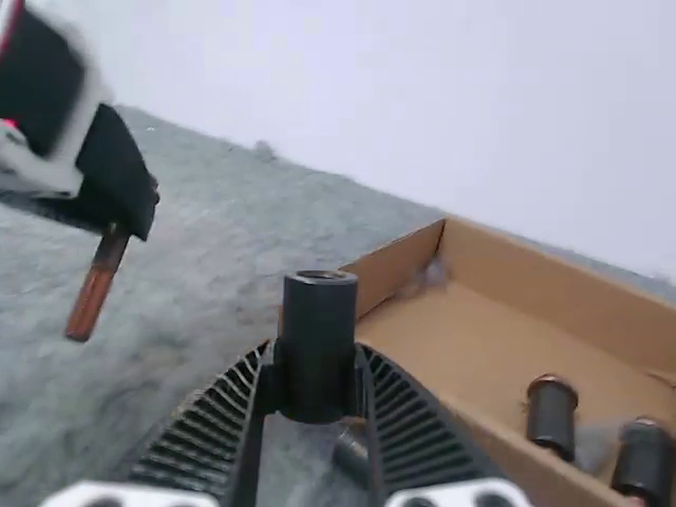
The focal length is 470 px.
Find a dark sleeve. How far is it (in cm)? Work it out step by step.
Pixel: (318, 318)
Edges: (279, 346), (354, 347)
Apparent size = sqrt((354 - 279)^2 + (347 - 346)^2) = 75 px
Physical size ≈ 1.9 cm
Depth = focal length * physical size / apparent size = 470 * 1.9 / 75 = 11.9 cm
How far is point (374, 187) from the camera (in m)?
0.49
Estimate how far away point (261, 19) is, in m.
0.49
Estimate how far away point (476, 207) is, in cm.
44.0
